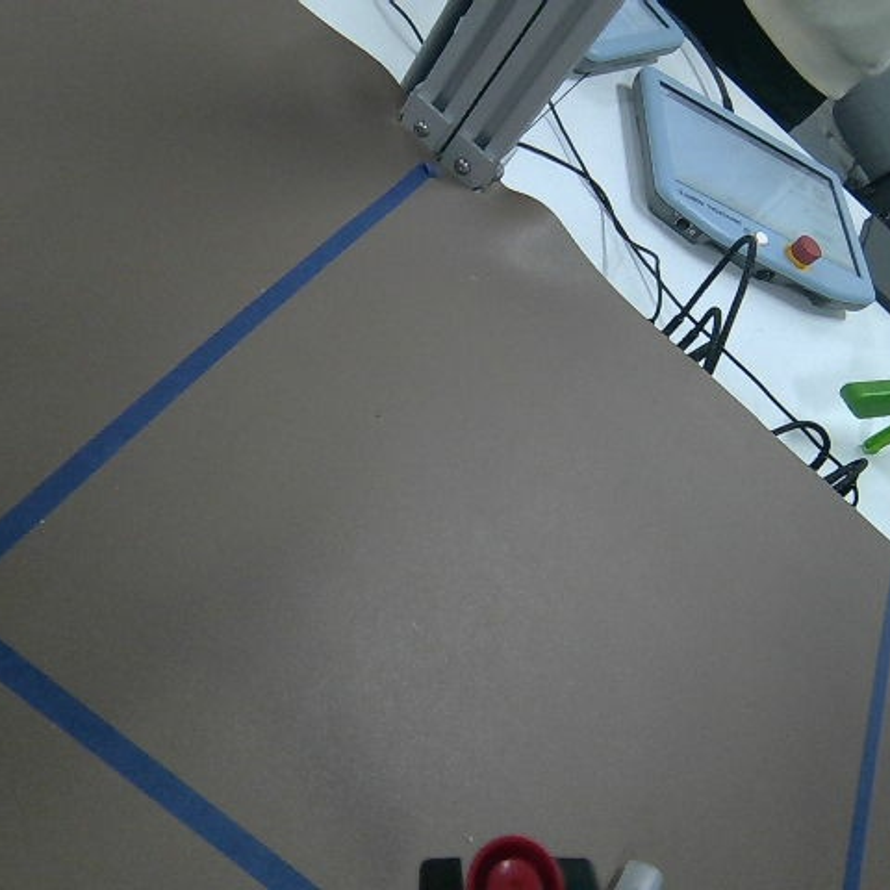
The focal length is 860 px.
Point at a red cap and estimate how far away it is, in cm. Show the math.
Pixel: (512, 863)
Edges: (471, 863), (555, 863)
Apparent size = 555 - 471 = 84 px
True size ≈ 1.6 cm
Distance = focal length × true size / apparent size = 860 × 1.6 / 84 = 16.4 cm
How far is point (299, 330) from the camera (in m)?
0.409
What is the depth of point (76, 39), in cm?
42.5
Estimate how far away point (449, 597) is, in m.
0.380
